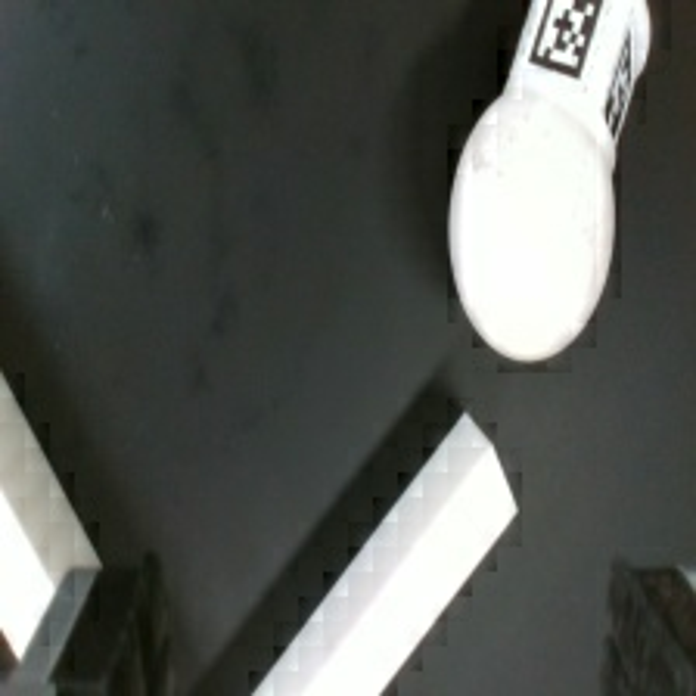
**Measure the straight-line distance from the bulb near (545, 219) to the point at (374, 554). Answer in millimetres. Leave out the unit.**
107

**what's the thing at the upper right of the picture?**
a white bulb-shaped object

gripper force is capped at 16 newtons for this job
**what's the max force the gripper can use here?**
the gripper force is capped at 16 newtons.

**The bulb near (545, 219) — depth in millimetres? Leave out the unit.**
166

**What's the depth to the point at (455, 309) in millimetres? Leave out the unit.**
225

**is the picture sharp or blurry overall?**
blurry

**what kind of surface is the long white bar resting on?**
a dark grey surface

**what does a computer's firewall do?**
it filters network traffic to block unwanted connections.

